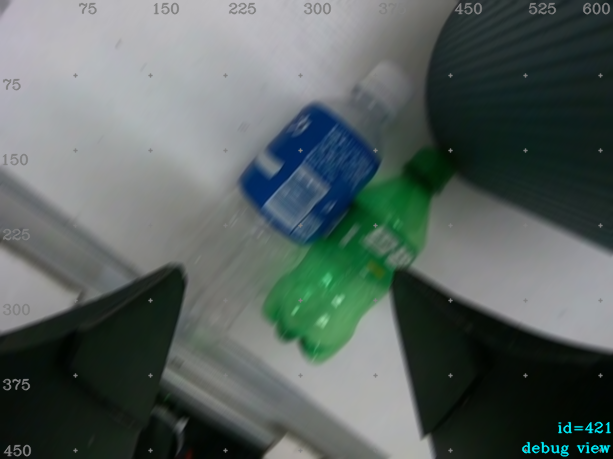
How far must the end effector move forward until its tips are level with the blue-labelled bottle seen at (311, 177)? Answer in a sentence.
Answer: The along-axis distance from the fingertips to the blue-labelled bottle seen at (311, 177) works out to 0.075 m.
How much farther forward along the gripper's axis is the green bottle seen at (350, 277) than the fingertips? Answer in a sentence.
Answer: The forward offset of the green bottle seen at (350, 277) from the gripper's fingertips along the gripper's axis is 0.046 m.
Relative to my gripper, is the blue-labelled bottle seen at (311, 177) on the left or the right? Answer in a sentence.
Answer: In this image, the blue-labelled bottle seen at (311, 177) sits on the gripper's right.
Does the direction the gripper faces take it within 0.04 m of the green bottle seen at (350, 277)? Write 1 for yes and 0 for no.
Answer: 0
